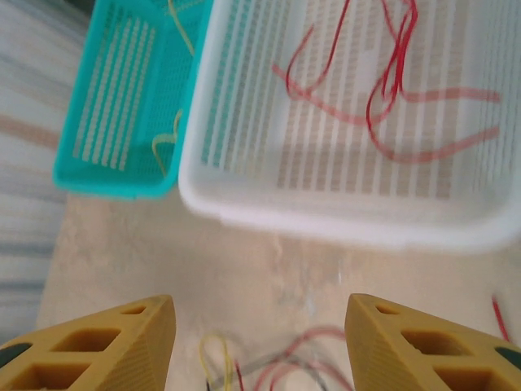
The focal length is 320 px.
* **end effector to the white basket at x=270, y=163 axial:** 27 centimeters.
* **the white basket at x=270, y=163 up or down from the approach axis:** Down.
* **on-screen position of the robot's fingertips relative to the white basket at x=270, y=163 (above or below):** Below.
